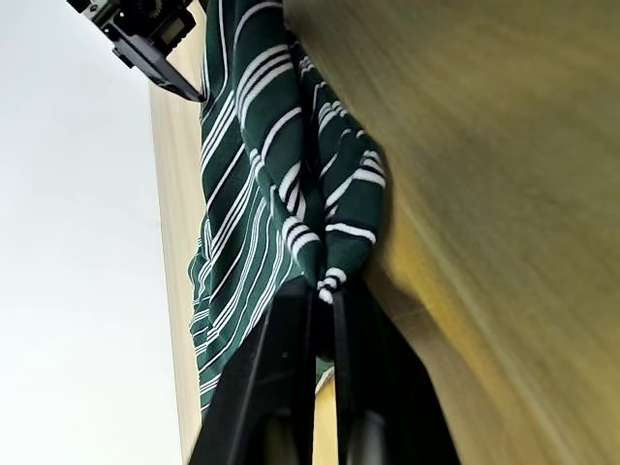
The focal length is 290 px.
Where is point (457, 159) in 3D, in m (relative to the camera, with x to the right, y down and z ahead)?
(0.038, -0.024, 0.078)

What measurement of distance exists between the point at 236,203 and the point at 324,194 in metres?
0.094

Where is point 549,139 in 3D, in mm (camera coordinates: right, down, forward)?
(49, -23, 61)

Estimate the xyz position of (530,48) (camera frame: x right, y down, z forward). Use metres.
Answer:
(0.048, -0.045, 0.064)

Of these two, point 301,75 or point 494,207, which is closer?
point 494,207

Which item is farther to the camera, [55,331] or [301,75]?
[55,331]

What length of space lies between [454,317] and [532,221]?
3.0 cm

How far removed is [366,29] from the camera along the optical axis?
0.340ft

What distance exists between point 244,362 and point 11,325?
66.3 centimetres

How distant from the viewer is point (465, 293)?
7.7cm

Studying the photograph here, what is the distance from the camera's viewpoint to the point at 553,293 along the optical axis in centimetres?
6.2

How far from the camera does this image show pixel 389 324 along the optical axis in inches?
2.72

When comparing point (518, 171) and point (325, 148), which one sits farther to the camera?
point (325, 148)

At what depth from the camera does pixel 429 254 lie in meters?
0.083

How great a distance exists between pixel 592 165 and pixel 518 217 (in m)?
0.016

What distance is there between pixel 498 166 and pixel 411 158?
2.4cm

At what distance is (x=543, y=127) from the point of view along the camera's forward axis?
6.2 cm

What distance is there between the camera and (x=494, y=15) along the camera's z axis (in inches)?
2.77

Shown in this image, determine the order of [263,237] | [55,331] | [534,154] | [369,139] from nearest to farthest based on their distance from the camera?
[534,154], [369,139], [263,237], [55,331]

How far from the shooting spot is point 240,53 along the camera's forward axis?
0.111m

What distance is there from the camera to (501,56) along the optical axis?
0.228 feet

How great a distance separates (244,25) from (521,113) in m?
0.102

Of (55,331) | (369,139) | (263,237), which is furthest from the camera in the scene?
(55,331)
